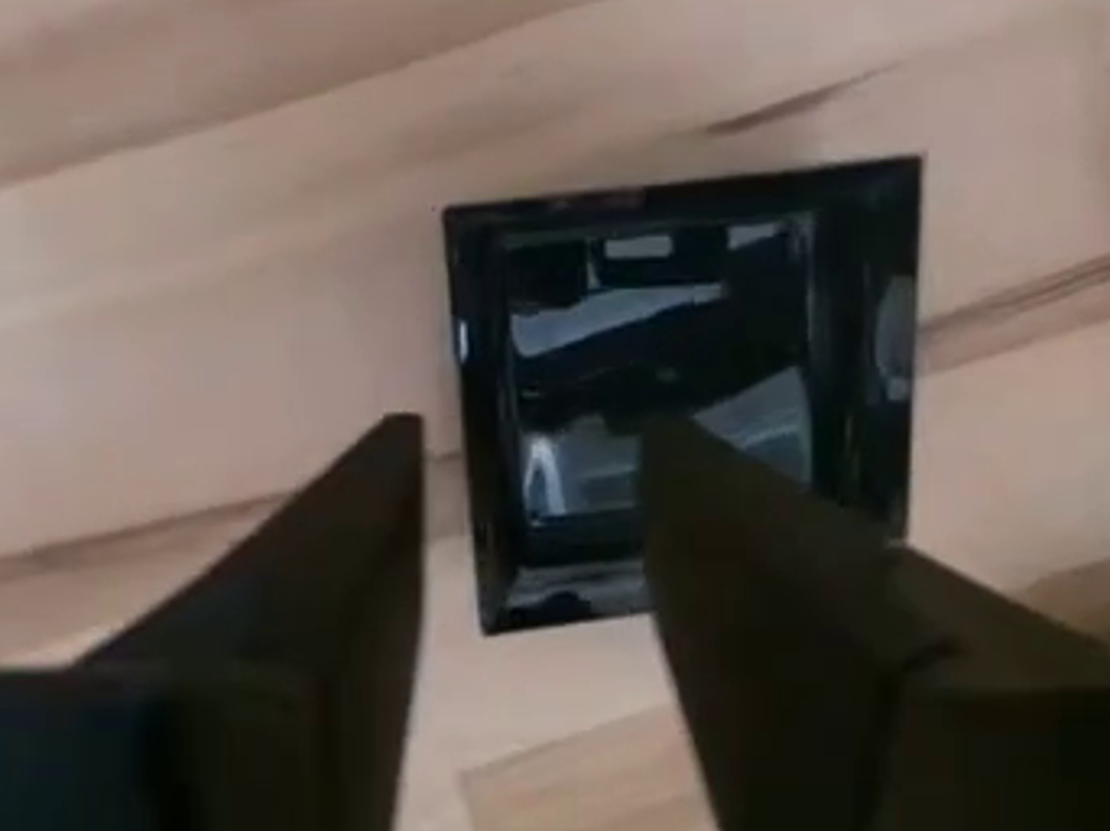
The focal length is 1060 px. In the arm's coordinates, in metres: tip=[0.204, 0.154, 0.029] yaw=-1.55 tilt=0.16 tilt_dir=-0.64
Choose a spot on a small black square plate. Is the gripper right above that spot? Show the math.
Small black square plate: pixel (705, 303)
Where the gripper would land: (499, 384)
Error right in the image ~ 0.027 m
Error up in the image ~ 0.009 m
Image right, in the arm's axes = (cos(yaw), sin(yaw)) = (cos(-1.55), sin(-1.55)) = (0.021, -1.000)
Image up, in the arm's axes = (-sin(yaw), cos(yaw)) = (1.000, 0.021)
Move = error right * image right + error up * image up = 0.027 * (0.021, -1.000) + 0.009 * (1.000, 0.021) = (0.010, -0.027) m
New position = tip + move = (0.204, 0.154) + (0.010, -0.027) = (0.214, 0.127) m
Length of the move = sqrt(0.010**2 + (-0.027)**2) = 0.029 m
Lined up (within 0.02 m)? 0.029 >= 0.02, so no
